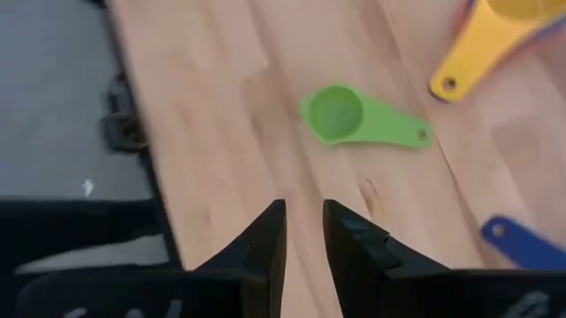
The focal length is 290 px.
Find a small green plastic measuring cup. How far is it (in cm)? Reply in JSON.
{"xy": [347, 117], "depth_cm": 30.5}
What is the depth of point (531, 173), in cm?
27.1
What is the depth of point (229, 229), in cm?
35.4
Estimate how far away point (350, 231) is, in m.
0.079
